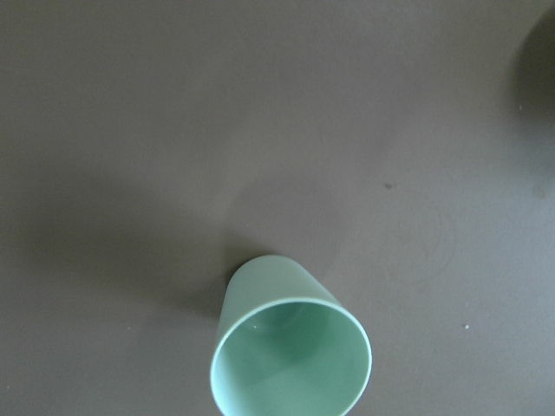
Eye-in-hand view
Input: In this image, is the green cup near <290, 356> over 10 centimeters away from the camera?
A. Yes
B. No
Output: A.
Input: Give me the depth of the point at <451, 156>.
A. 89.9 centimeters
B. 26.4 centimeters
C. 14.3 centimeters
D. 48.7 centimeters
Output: B.
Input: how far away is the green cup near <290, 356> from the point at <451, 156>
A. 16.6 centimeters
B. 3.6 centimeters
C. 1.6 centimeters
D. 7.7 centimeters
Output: A.
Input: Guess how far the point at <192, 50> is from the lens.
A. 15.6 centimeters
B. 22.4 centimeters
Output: B.
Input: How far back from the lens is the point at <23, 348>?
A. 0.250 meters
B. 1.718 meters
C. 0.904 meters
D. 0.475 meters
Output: A.
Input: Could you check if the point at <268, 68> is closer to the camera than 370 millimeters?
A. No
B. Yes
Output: B.
